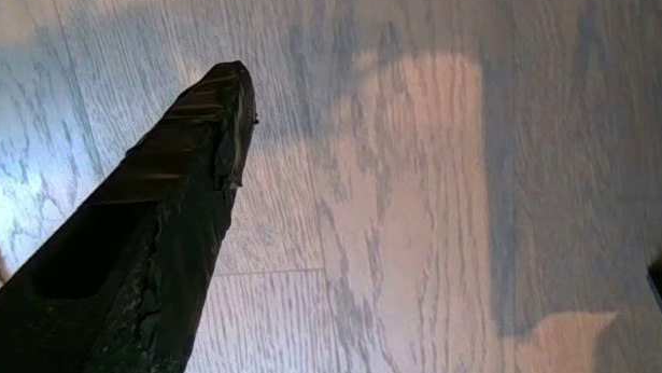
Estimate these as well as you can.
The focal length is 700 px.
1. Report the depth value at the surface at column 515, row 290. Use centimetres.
approx. 47.9 cm
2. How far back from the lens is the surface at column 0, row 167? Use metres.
approx. 0.473 m
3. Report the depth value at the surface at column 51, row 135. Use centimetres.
approx. 45.7 cm
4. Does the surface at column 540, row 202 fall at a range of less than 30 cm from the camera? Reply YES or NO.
NO
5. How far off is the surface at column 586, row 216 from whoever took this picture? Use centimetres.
approx. 44.5 cm
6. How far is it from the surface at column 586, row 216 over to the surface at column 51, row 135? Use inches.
approx. 13.4 in
